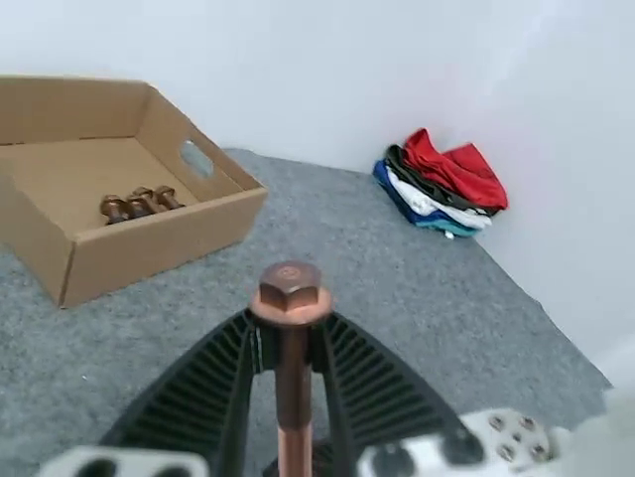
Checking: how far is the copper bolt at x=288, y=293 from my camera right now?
114 millimetres.
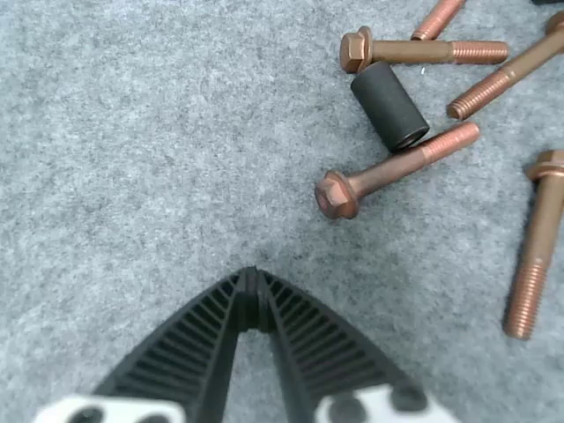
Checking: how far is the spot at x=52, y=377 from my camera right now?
141 millimetres.
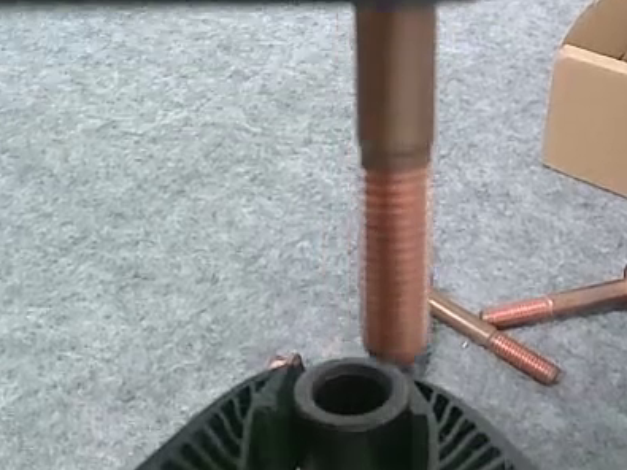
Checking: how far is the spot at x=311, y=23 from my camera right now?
478 millimetres.
